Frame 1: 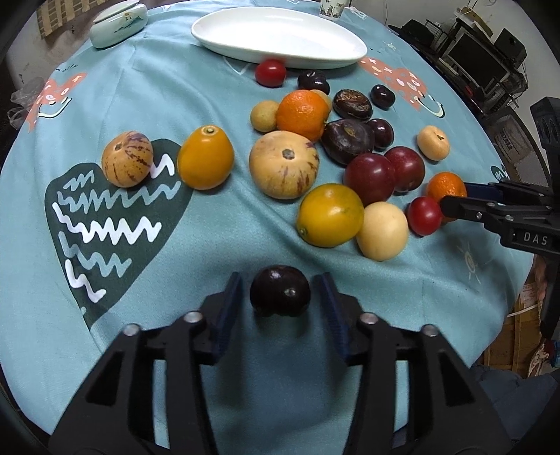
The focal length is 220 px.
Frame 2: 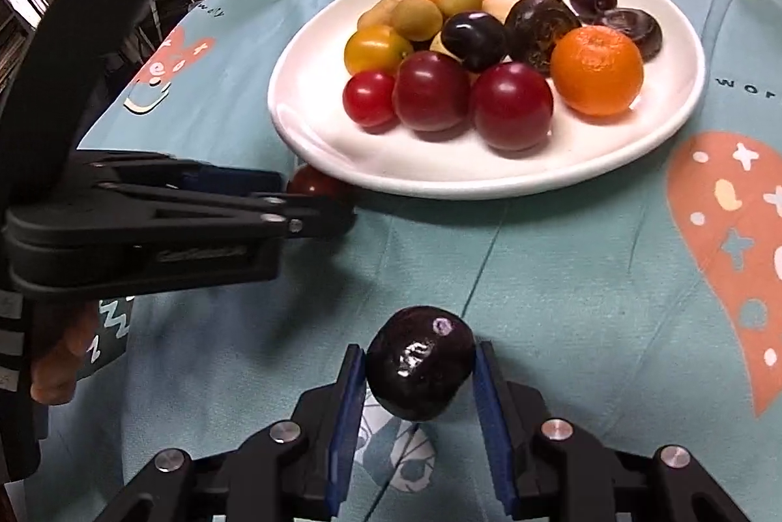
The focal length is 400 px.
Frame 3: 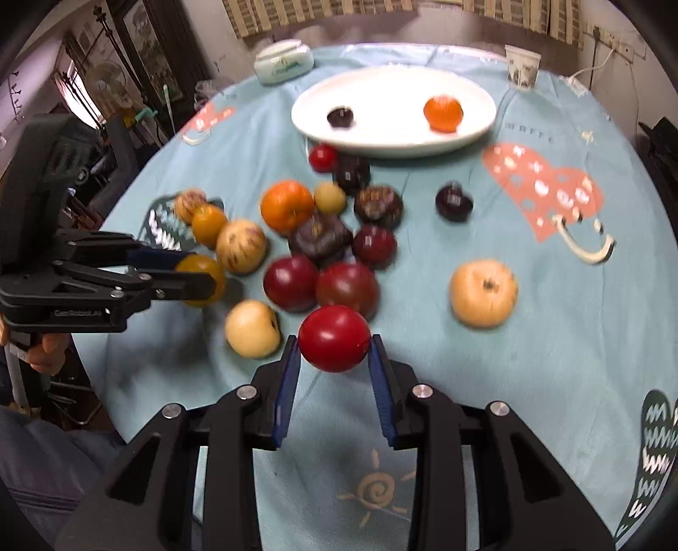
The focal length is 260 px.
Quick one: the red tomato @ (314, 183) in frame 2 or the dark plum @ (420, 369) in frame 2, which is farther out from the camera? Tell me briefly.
The red tomato lies farther out.

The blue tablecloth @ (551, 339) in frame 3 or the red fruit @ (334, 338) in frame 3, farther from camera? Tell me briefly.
the blue tablecloth

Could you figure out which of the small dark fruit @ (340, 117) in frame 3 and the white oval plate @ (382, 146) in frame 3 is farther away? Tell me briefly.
The small dark fruit, it's more distant.

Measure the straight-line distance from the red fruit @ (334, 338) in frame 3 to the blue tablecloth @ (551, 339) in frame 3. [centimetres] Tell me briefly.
approx 15.4 cm

